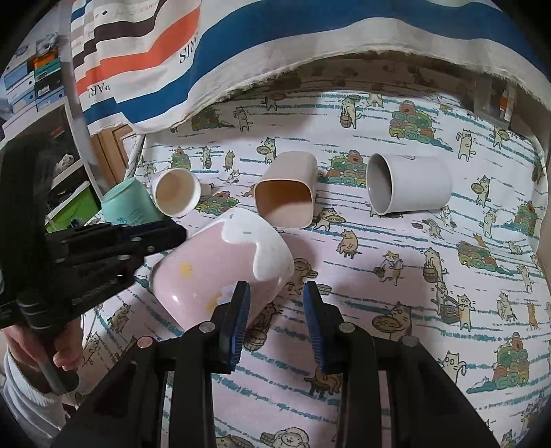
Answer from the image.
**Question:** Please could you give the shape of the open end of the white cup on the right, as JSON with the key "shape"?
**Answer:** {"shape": "round"}

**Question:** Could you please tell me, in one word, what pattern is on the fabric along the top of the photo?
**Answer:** Stripes

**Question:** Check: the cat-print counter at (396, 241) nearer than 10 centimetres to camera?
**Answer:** No

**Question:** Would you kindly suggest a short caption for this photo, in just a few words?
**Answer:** Cups on a cat-print surface

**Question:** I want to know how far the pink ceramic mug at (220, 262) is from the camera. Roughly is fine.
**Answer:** 13 centimetres

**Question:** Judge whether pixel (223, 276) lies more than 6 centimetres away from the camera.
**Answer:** Yes

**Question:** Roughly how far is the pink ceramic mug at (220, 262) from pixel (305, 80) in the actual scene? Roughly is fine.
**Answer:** 40 centimetres

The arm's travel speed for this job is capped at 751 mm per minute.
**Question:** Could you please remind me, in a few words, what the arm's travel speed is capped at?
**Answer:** 751 mm per minute

